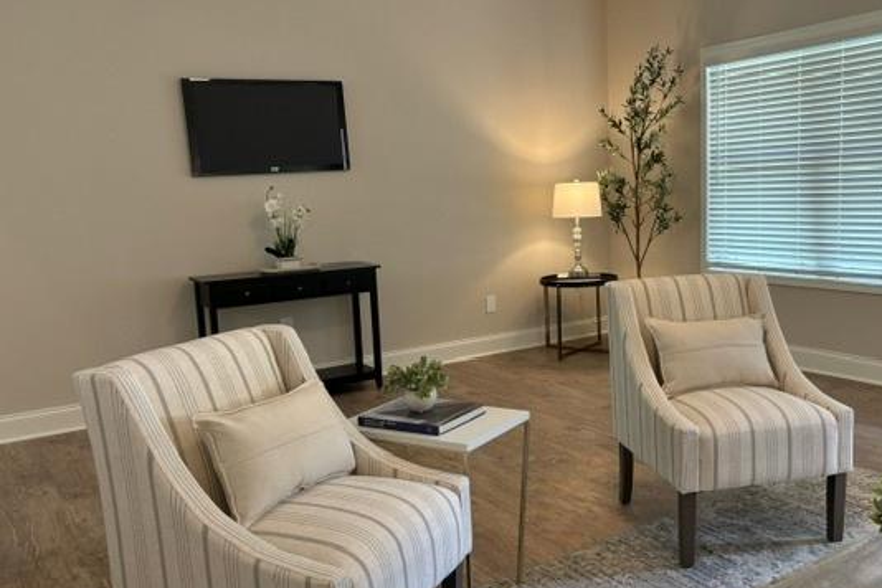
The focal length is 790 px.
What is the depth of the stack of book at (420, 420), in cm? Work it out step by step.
Edges: (358, 415), (481, 415)
Physical span ≈ 35.8 cm
Span in the image = 481 − 358 = 123 px
Distance = focal length × physical span ÷ span in the image = 790 × 35.8 ÷ 123 = 229.9 cm
